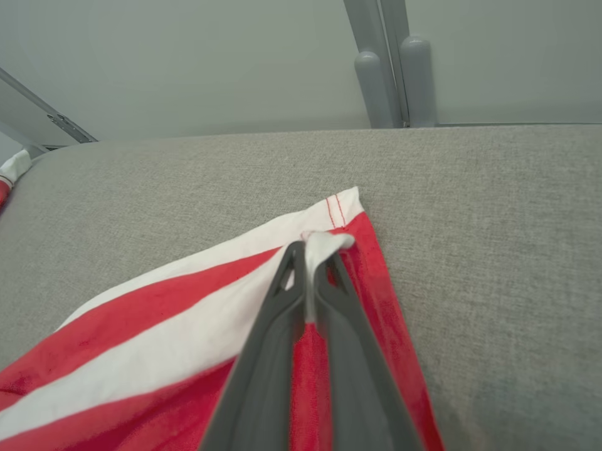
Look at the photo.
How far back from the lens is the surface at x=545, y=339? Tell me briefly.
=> Measured from the camera, the surface at x=545, y=339 is 4.4 inches away.
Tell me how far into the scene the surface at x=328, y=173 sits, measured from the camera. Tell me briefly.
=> In this image, the depth of the surface at x=328, y=173 is roughly 7.8 inches.
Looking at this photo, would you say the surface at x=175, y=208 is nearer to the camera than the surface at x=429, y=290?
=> no
